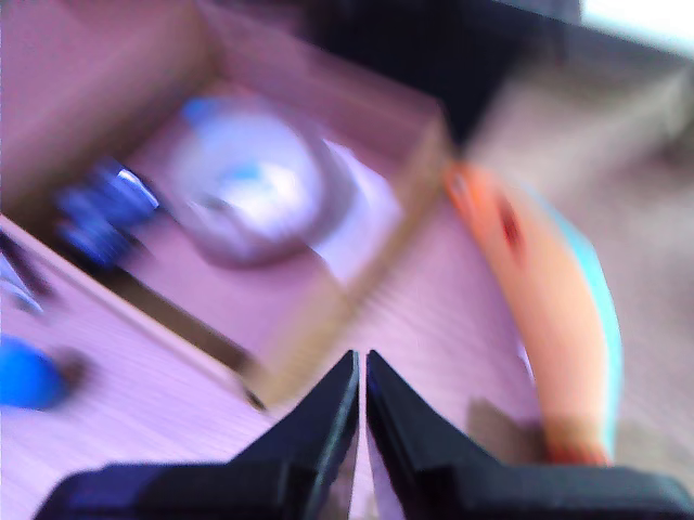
**How far apart, point to point, are the blurred roll at <255, 190> and the box at <369, 261>? A rough figure will do. Spell it out.**
Eighty-four millimetres.

**Please determine how far apart the spot at pixel <270, 402> and the spot at pixel <161, 289> are. A rough figure will do. Spell it out.**
One hundred eleven millimetres.

**How far away does the blurred roll at <255, 190> sit from the point where this was shot? A rough figure will do. Spell it out.**
Three hundred seven millimetres.

**Which is the far one, the spot at pixel <161, 289> or the spot at pixel <617, 70>?**
The spot at pixel <617, 70>.

**The spot at pixel <58, 378> and the spot at pixel <245, 92>: which one is nearer to the camera?**
The spot at pixel <58, 378>.

**For the box at <369, 261> and the spot at pixel <184, 345>, which is farther from the camera?**
The box at <369, 261>.

